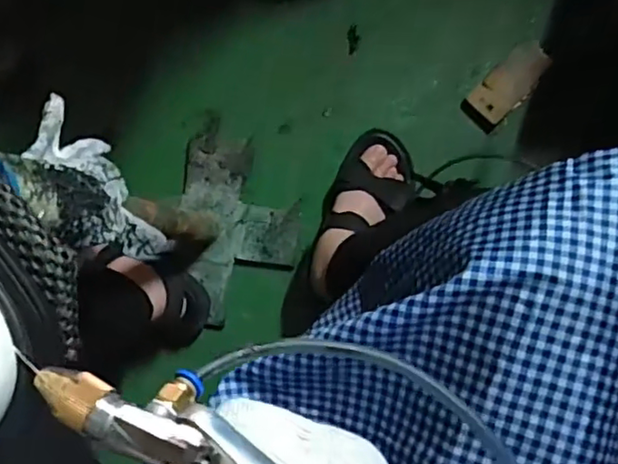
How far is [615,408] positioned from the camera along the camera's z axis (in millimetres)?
379

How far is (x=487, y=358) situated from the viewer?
0.39m

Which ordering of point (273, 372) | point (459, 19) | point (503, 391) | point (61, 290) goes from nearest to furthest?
point (61, 290) < point (503, 391) < point (273, 372) < point (459, 19)

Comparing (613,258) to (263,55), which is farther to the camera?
(263,55)

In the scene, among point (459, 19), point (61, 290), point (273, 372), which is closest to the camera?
point (61, 290)

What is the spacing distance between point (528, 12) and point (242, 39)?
411 millimetres

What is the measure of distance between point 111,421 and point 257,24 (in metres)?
0.81

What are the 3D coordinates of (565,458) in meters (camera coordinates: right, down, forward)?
(0.157, 0.138, 0.368)

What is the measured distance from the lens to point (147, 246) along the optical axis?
1.589 ft

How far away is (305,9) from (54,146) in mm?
551

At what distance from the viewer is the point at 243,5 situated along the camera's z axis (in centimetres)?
90.7

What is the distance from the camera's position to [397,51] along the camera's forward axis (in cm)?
90.6

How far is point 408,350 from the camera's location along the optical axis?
1.389 ft

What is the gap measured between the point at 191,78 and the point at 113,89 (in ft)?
0.41

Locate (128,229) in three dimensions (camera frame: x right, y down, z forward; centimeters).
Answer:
(-14.0, -0.2, 47.0)

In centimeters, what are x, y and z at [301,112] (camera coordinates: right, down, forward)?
(-1.2, -17.6, 91.1)

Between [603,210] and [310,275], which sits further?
[310,275]

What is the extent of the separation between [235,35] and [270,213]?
272 mm

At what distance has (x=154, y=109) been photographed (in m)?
0.94

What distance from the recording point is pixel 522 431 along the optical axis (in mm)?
375

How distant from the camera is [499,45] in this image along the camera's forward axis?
2.928 feet

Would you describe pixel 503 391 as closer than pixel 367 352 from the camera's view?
No
